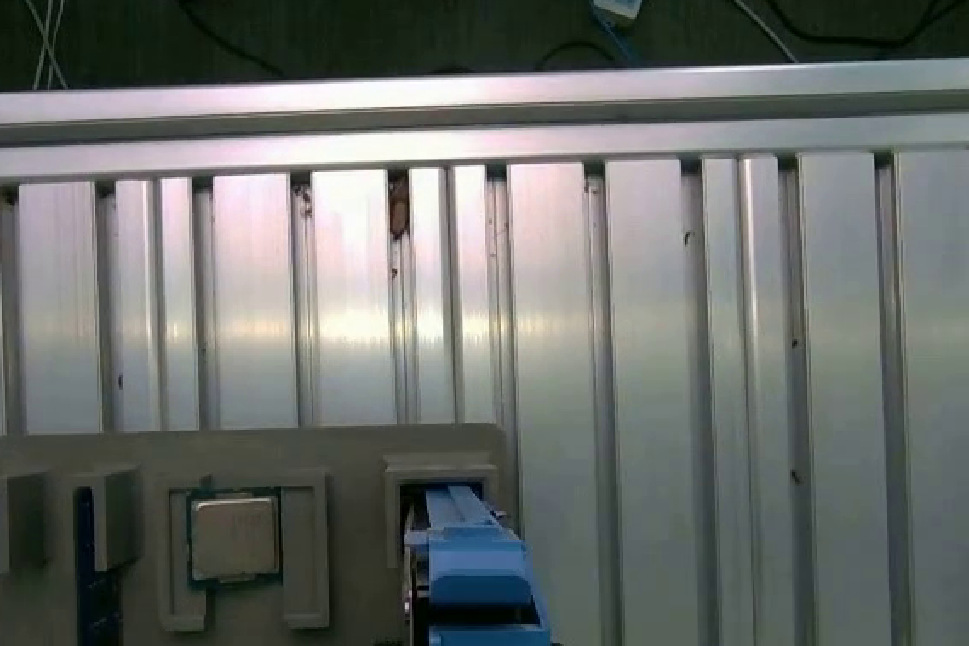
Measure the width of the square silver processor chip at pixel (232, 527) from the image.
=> Approx. 3.1 centimetres
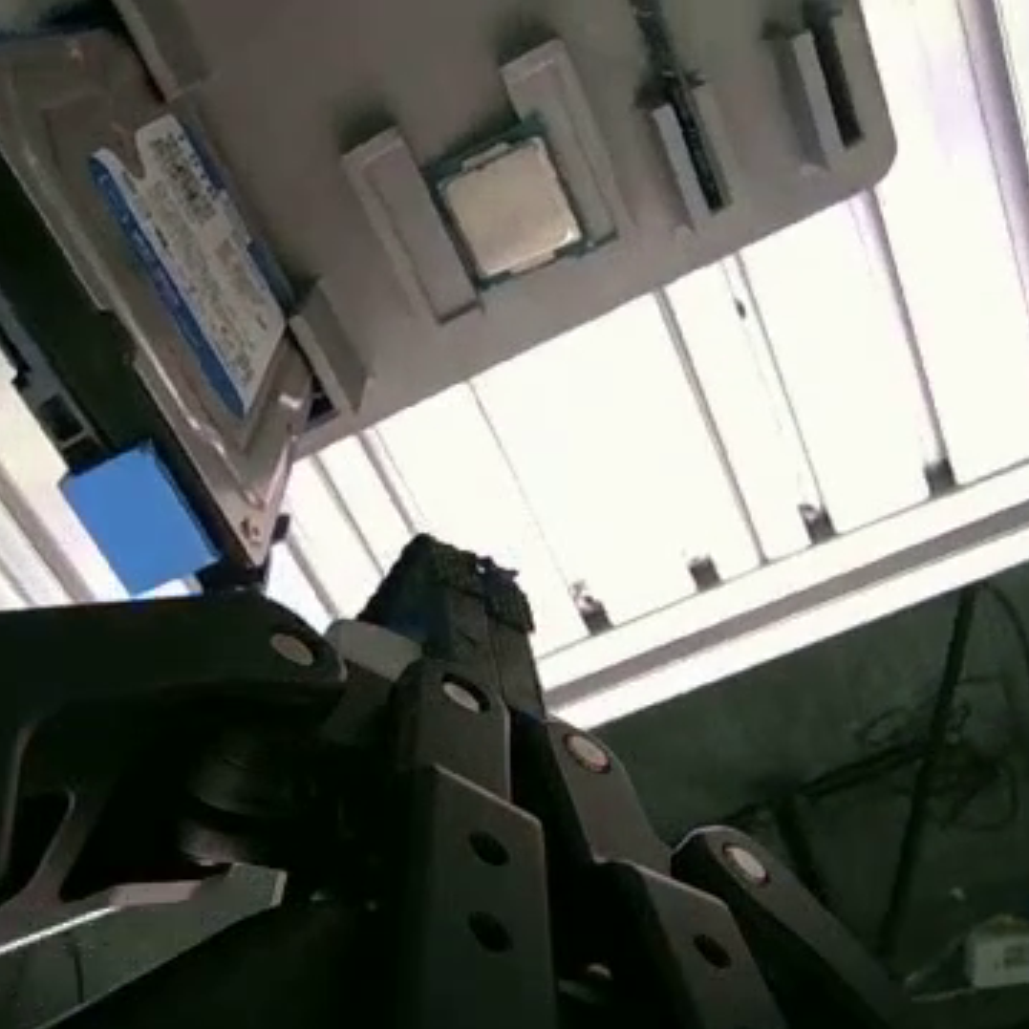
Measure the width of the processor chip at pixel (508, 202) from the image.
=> Approx. 3.0 centimetres
